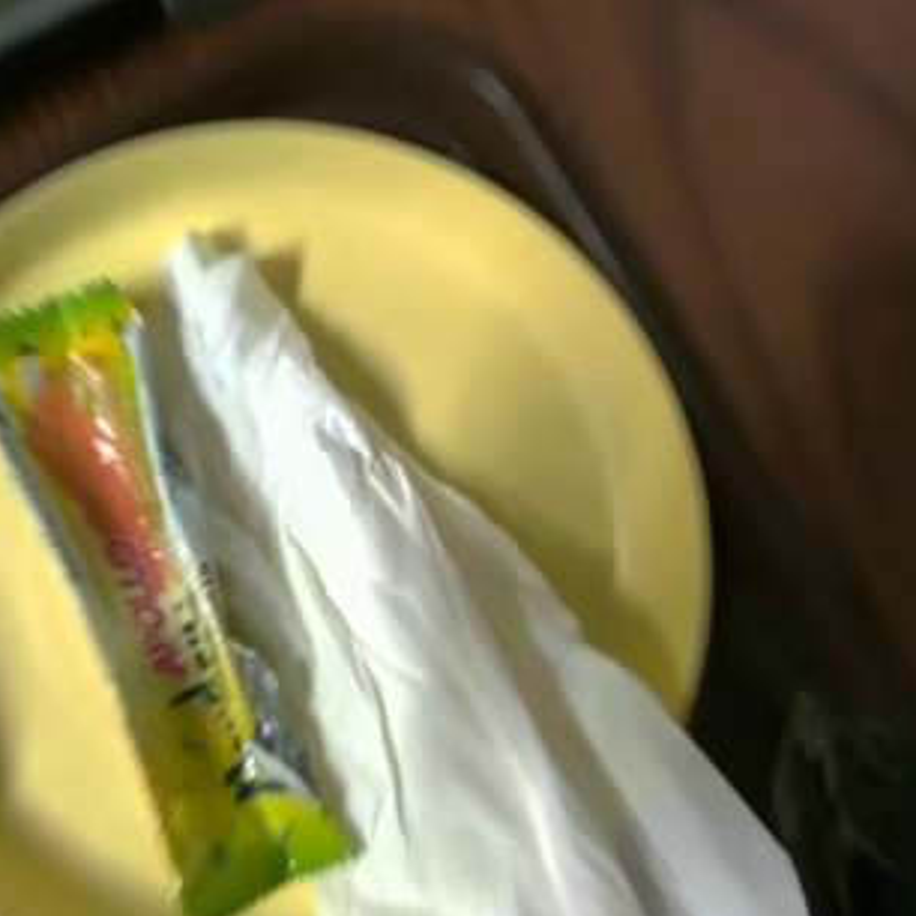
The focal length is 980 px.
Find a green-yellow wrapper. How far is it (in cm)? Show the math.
Pixel: (49, 366)
Edge pixels: (30, 311), (280, 884)
Span in the image = √((280 - 30)² + (884 - 311)²) = 625 px
Real span ≈ 13.3 cm
Depth = focal length · real span / span in the image = 980 · 13.3 / 625 = 20.9 cm
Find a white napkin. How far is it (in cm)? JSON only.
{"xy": [561, 836], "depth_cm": 18.7}
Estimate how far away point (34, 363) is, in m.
0.21
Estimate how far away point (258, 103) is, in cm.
23.5
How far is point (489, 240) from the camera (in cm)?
22.4
